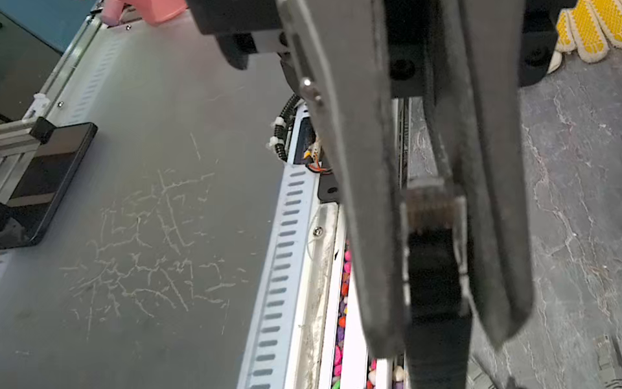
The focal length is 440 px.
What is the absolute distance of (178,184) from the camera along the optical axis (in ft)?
1.872

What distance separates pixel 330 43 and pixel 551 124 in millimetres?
390

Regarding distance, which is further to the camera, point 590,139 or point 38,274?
point 38,274

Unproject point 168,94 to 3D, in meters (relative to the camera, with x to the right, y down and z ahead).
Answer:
(-0.183, -0.131, 0.675)

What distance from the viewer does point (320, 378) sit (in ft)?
1.233

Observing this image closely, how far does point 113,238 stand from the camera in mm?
571

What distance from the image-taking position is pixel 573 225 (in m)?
0.326

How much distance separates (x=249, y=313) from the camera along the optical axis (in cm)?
43.7

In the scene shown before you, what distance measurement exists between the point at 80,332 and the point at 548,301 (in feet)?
1.474

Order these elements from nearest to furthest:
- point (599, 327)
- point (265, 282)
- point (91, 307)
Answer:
point (599, 327)
point (265, 282)
point (91, 307)

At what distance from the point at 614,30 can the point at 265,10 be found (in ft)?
1.441

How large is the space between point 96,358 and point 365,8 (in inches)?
19.60

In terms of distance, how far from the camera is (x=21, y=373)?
526mm

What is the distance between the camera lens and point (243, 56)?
13.2 centimetres

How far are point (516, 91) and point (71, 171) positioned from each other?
0.676 metres

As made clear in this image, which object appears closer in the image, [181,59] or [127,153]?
[127,153]

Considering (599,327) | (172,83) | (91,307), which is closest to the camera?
(599,327)

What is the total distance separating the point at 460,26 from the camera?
6.4 centimetres

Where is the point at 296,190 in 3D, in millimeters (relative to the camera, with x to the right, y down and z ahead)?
(-10, -5, 485)

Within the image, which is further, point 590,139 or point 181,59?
point 181,59

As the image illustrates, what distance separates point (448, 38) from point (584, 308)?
311 mm

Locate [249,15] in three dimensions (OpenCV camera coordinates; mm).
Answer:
(-14, -43, 117)

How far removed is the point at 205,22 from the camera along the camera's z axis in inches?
4.70
